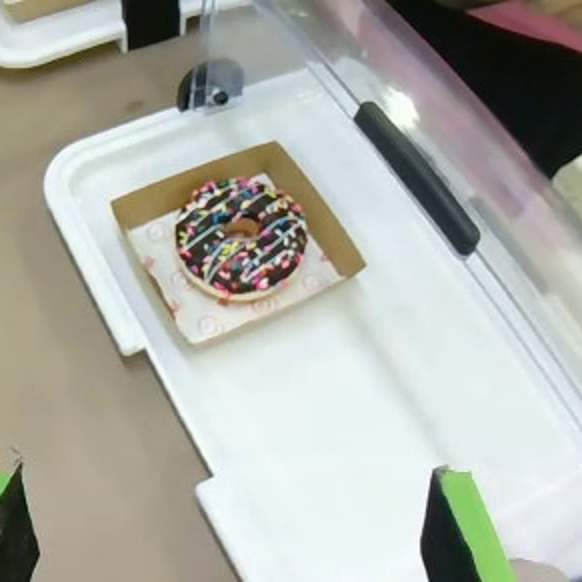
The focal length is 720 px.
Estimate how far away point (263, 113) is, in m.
0.59
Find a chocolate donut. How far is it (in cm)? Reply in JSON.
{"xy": [241, 231], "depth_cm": 50.4}
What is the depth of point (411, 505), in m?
0.45
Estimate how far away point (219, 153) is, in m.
0.57
